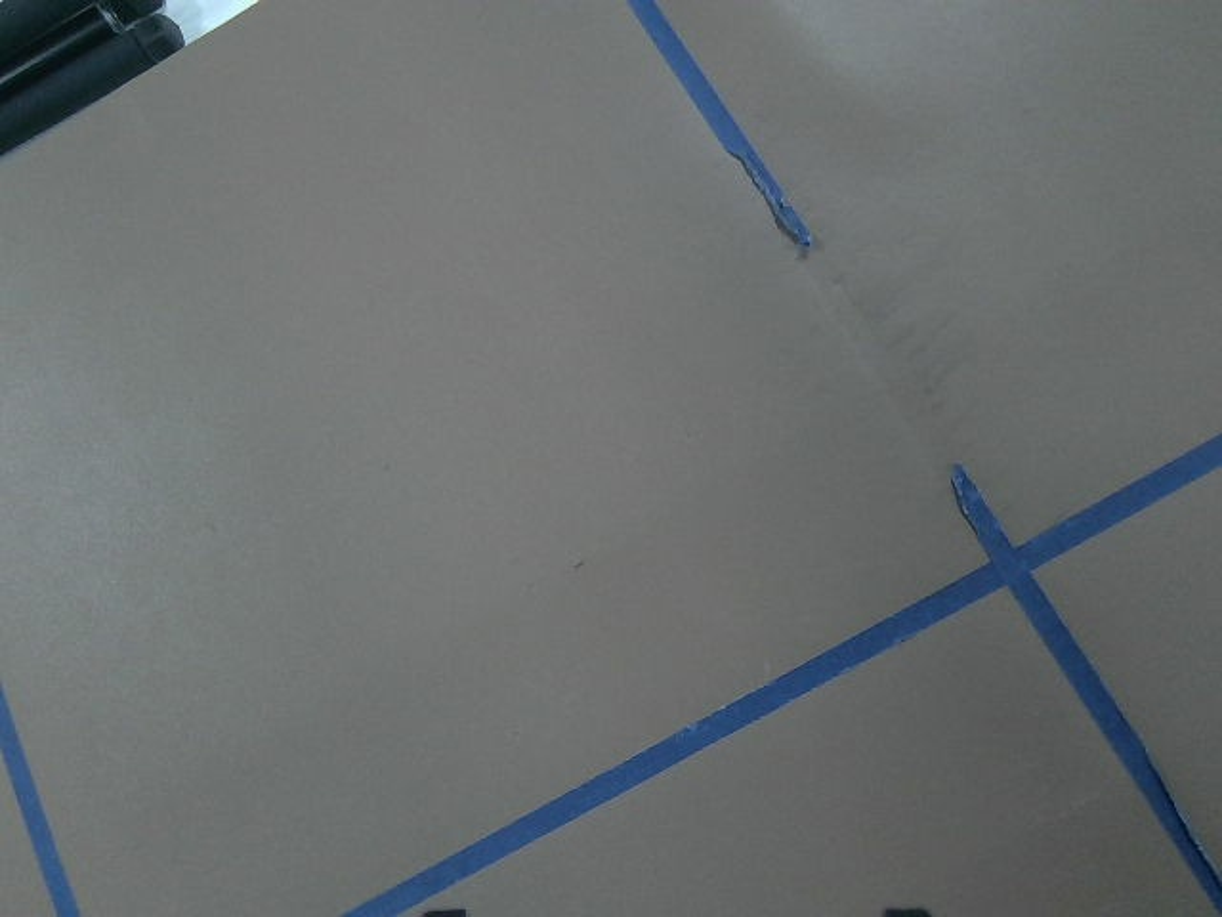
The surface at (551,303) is 0.0 cm above the tabletop.
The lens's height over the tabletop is 35.4 cm.
